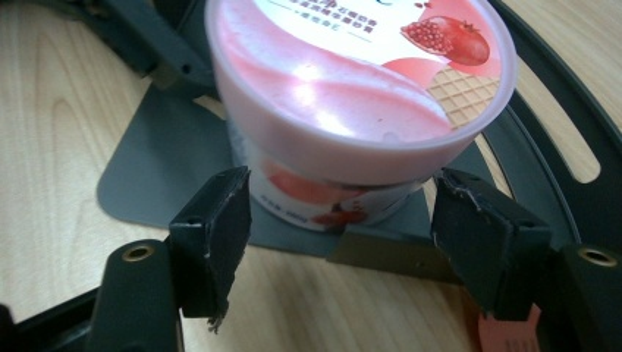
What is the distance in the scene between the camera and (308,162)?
0.295 feet

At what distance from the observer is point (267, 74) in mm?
75

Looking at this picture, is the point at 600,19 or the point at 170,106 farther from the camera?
the point at 600,19

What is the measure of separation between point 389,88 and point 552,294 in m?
0.056

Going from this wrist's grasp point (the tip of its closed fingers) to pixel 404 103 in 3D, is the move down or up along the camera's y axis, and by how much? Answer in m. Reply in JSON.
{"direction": "up", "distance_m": 0.026}

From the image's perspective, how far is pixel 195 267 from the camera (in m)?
0.069

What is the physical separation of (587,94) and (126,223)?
214 millimetres

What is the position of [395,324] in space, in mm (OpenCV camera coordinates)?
(34, 59, 127)

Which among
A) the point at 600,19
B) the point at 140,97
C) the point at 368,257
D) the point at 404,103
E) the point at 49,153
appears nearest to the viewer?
the point at 404,103

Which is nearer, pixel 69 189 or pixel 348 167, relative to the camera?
pixel 348 167

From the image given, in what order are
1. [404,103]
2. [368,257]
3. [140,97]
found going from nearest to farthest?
[404,103] → [368,257] → [140,97]

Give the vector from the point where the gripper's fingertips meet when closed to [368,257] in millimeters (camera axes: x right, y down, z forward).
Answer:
(14, 23, 9)

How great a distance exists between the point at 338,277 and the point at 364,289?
12 millimetres

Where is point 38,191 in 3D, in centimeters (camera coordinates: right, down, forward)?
(-11.4, 0.6, 13.3)

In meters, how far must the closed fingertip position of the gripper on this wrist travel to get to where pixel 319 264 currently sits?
0.036

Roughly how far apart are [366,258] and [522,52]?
5.72 inches

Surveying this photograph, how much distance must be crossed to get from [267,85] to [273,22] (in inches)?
1.14

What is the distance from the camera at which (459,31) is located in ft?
0.283

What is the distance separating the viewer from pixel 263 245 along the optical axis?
0.134 m

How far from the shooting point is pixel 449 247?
89 mm

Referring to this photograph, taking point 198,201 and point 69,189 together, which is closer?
point 198,201

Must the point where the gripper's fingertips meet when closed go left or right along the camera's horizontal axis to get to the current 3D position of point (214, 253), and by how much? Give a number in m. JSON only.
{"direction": "left", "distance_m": 0.031}

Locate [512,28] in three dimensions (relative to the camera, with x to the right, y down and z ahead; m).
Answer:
(0.111, -0.081, 0.172)

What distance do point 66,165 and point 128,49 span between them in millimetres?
75

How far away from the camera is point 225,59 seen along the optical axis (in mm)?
77

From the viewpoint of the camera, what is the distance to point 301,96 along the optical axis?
0.072m

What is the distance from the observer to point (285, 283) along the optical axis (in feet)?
0.423
